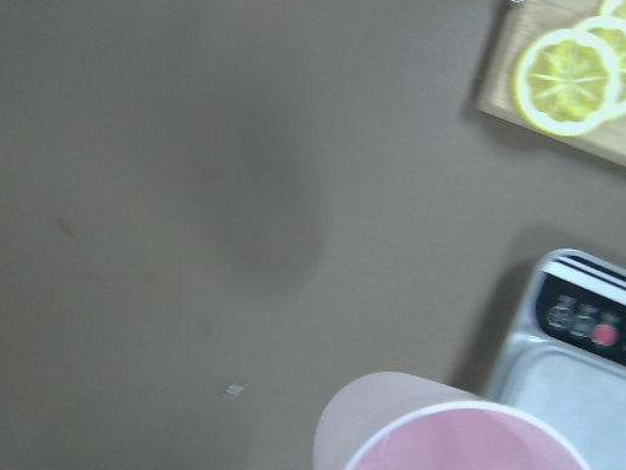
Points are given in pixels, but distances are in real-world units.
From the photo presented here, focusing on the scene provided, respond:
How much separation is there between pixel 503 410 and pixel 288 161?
0.586ft

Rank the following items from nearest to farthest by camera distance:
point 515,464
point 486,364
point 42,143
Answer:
point 515,464
point 42,143
point 486,364

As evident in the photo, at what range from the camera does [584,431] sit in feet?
1.051

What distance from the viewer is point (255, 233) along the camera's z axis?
12.66 inches

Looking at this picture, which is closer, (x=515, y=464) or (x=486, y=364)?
(x=515, y=464)

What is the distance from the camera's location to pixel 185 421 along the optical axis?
0.319 m

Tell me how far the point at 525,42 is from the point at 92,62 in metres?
0.238

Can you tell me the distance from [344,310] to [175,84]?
0.159m

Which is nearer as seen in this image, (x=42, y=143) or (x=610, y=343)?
(x=42, y=143)

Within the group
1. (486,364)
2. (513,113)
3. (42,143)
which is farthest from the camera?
(486,364)

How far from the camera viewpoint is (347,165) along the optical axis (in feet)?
1.079

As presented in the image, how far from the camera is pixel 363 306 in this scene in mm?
334

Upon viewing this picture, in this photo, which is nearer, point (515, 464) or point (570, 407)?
point (515, 464)

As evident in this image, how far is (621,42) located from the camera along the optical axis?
1.067 feet

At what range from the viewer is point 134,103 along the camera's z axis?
0.307 m

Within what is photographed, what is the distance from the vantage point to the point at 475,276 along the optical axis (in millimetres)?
346

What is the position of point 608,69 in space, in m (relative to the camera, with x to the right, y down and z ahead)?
(0.163, -0.092, 0.324)

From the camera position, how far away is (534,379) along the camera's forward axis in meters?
0.315

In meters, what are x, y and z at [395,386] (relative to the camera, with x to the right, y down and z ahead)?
(0.030, 0.056, 0.213)

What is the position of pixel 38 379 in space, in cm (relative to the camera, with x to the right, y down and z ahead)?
(-14.9, 7.9, 30.5)

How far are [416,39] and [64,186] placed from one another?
0.214 m

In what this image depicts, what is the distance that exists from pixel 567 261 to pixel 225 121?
0.684 ft

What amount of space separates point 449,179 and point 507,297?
0.079 metres
